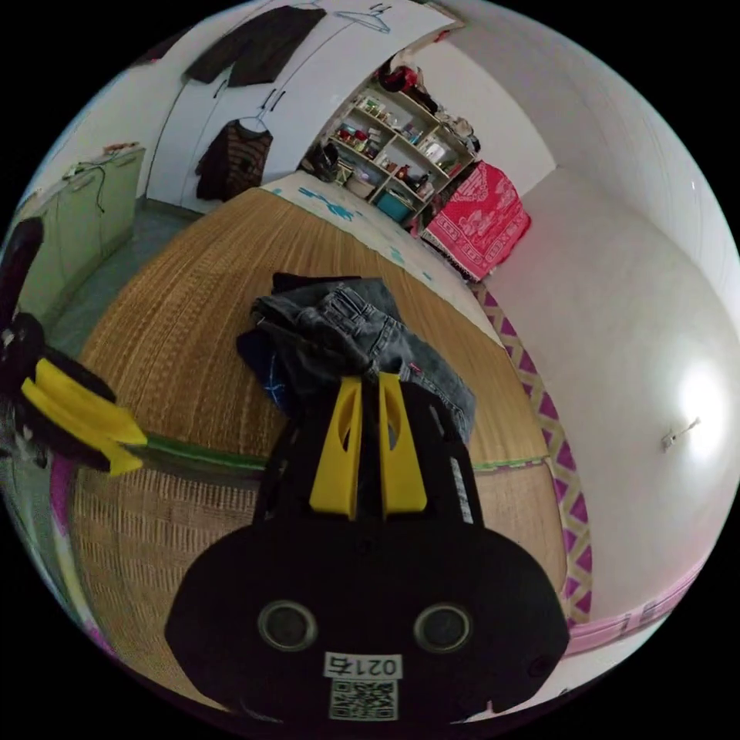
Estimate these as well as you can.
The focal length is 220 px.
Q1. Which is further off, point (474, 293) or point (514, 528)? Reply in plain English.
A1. Point (474, 293) is further.

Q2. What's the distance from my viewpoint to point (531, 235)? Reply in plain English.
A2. 5.9 feet from the camera.

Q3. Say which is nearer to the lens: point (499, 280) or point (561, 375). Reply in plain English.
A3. That's point (561, 375).

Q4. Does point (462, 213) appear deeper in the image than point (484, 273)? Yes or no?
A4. No.

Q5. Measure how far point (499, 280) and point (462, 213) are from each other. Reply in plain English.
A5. 2.8 feet or so.

